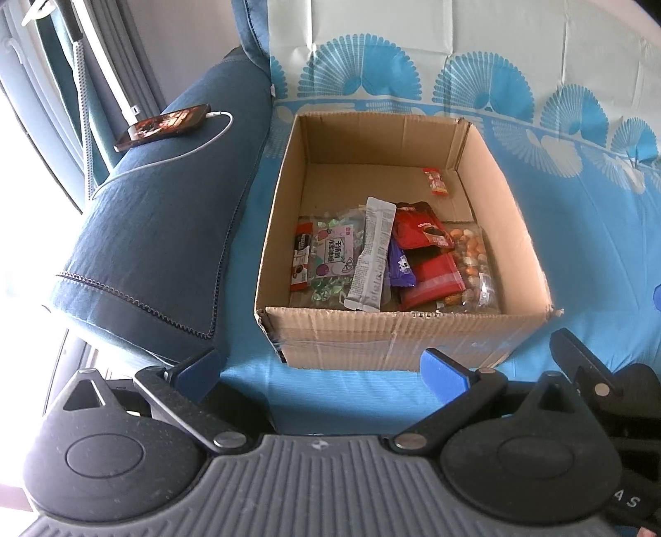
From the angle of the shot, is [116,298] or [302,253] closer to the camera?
[116,298]

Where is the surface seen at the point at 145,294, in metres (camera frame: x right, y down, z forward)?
(-0.190, 0.019, 0.291)

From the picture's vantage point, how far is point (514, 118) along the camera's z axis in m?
0.57

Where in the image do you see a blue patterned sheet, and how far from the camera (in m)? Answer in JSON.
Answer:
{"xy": [578, 248], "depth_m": 0.424}

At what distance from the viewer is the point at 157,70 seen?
2.509ft

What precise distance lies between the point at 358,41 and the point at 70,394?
0.73 m

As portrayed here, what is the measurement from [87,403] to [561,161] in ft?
2.80

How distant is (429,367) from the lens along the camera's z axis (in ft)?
0.41

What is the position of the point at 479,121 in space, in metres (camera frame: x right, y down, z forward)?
(0.362, -0.359, 0.581)

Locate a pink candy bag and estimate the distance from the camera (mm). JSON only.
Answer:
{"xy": [331, 256], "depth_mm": 398}

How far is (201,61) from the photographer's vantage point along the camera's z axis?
75.9 cm

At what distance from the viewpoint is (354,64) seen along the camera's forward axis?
558 millimetres

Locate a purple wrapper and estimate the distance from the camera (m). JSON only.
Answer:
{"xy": [401, 264], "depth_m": 0.370}

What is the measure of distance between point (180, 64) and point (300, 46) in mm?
512

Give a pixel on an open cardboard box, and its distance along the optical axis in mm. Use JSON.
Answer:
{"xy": [397, 335], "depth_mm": 280}

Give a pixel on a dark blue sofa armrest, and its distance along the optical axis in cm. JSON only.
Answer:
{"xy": [165, 215], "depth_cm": 34.0}

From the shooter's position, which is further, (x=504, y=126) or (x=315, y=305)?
(x=504, y=126)

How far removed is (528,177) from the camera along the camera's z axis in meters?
0.51

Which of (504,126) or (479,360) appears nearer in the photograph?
(479,360)

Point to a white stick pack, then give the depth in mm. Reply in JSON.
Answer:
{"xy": [370, 254], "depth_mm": 368}

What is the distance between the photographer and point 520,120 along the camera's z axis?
0.57 meters

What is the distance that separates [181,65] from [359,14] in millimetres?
630

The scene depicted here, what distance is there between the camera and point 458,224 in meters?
0.43
